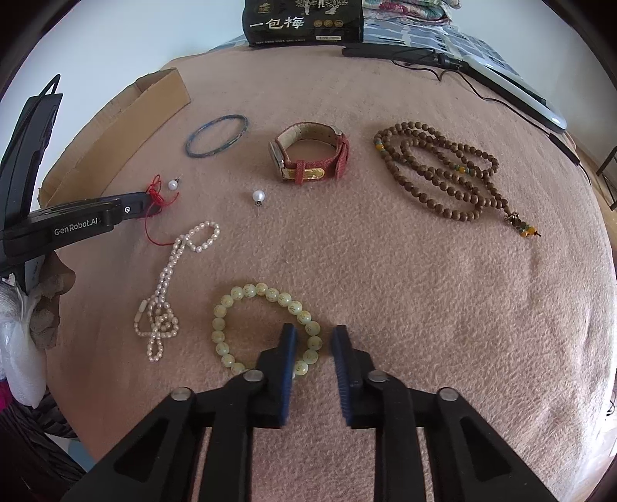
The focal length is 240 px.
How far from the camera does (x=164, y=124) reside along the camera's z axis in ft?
0.776

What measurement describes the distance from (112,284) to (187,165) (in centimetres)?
12.8

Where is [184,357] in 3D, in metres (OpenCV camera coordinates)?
(-0.077, 0.055, 0.124)

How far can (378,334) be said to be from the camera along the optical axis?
119 millimetres

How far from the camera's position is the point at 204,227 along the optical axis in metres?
0.156

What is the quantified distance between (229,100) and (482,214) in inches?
11.82

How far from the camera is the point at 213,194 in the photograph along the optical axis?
0.547 ft

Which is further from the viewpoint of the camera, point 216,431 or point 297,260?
point 297,260

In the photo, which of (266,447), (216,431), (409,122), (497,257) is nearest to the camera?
(216,431)

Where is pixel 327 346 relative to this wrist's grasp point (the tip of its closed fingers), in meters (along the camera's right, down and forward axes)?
(0.008, 0.004, -0.010)

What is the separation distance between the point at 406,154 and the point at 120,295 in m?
0.248

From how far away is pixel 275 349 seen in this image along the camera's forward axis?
3.87 inches

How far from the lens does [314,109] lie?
198mm

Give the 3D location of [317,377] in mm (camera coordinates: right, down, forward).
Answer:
(4, 56, 114)

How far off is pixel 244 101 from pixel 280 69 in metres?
0.105

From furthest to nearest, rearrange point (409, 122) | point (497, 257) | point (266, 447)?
point (409, 122)
point (497, 257)
point (266, 447)

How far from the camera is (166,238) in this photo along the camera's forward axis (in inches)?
6.20

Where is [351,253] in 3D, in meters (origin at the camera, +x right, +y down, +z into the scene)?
(0.024, -0.008, 0.136)

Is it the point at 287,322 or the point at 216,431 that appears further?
the point at 287,322

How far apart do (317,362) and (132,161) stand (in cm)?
30.9

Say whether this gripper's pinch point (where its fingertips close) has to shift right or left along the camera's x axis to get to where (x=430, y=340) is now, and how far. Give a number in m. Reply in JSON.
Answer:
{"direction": "right", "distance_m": 0.065}

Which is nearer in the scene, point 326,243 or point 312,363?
point 312,363

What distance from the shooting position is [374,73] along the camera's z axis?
0.756 ft

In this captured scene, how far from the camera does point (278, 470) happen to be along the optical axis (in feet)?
0.312

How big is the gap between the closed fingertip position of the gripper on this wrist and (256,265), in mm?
52

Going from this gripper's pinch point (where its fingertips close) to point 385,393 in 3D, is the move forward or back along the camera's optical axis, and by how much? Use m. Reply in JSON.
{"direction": "back", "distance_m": 0.065}

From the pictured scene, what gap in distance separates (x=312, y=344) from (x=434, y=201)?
0.380 ft
